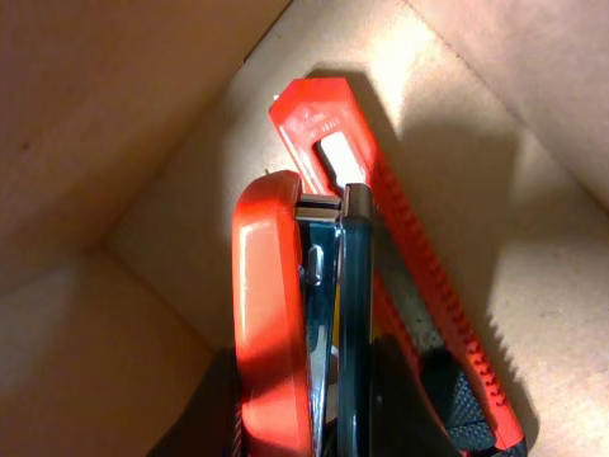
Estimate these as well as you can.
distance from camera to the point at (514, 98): 4.1 in
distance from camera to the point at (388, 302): 5.2 in
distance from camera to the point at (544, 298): 4.9 in
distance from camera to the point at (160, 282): 6.1 in
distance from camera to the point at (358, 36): 4.5 in
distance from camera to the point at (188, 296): 6.1 in
